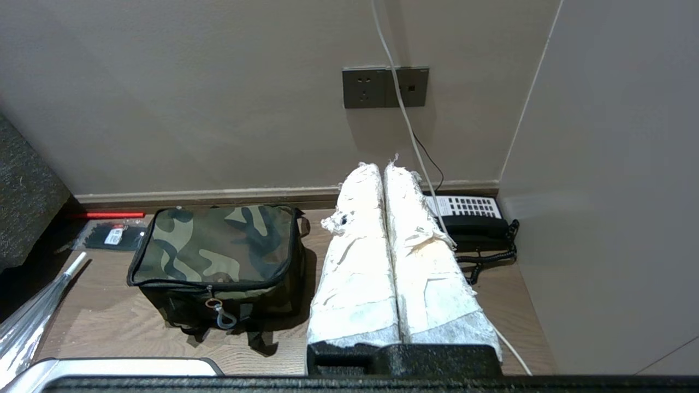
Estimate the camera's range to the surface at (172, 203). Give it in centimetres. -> around 98.5 centimetres
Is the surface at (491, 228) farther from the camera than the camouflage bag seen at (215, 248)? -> yes
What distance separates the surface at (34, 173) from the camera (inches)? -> around 32.4 inches
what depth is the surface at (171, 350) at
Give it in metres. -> around 0.746 metres
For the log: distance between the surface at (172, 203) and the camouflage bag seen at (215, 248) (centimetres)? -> around 36.2 centimetres
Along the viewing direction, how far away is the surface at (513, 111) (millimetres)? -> around 793 millimetres
